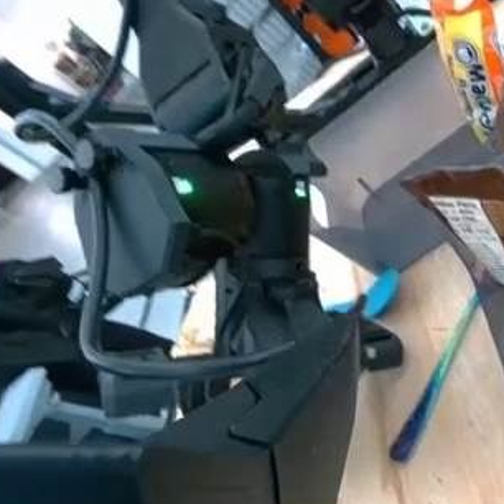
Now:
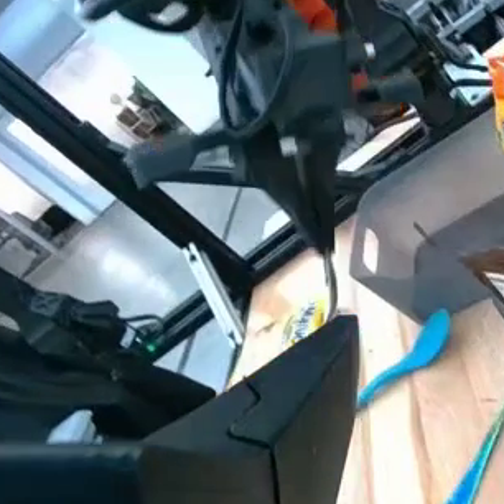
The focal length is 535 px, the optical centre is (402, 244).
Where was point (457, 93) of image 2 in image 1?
[406, 22]
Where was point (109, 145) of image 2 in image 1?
[32, 85]
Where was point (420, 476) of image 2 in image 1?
[375, 409]
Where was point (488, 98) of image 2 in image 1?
[436, 26]
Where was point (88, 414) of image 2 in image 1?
[42, 372]
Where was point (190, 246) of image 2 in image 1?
hidden
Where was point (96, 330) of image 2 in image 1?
[38, 289]
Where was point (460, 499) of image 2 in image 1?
[413, 427]
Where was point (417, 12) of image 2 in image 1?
out of view
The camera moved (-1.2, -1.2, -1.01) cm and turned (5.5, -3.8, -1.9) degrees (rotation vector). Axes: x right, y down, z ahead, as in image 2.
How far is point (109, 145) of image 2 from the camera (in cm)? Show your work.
Same point in image 1: (32, 85)
Lens distortion: too large to triangulate
Depth ≈ 63.7 cm
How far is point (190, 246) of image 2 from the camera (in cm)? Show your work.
Same point in image 1: hidden, so can't triangulate
Depth ≈ 70.5 cm
